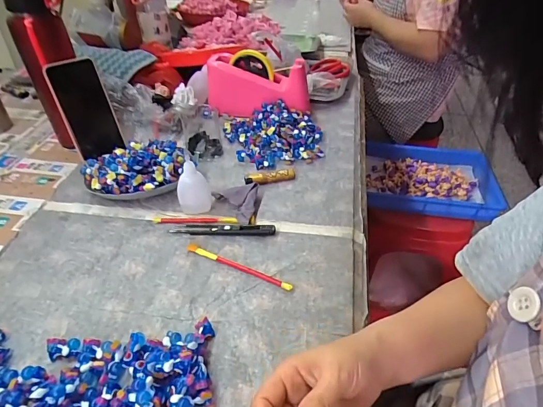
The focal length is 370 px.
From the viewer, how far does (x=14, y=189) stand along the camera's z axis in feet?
1.97

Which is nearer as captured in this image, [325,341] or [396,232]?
[325,341]

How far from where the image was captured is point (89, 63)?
61.4cm

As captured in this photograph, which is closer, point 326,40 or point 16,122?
point 16,122

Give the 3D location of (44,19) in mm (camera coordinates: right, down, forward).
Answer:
(-353, -287, 578)

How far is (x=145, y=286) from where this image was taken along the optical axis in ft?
1.46

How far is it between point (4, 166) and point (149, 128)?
0.25 metres

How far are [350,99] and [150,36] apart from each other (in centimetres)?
52.3

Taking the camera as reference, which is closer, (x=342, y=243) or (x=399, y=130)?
(x=342, y=243)

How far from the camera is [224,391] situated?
13.76 inches

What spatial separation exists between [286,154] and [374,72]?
0.69 metres

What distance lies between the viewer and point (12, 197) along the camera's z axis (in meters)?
0.58

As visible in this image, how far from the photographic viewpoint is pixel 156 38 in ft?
3.06

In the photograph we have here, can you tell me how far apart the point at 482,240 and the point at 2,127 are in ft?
2.82

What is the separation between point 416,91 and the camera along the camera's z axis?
1.14 m

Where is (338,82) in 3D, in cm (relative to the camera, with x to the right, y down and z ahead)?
(14.9, -26.7, 82.3)

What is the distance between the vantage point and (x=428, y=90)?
3.727 feet

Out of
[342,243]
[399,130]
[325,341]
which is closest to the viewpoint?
[325,341]

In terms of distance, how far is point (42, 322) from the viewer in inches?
16.21

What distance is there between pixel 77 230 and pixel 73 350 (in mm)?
194

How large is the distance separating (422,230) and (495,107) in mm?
1915

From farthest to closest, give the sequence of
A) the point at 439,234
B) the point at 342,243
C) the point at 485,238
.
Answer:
the point at 439,234 → the point at 342,243 → the point at 485,238

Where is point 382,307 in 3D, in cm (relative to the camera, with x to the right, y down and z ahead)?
(33.1, 30.8, 110.7)
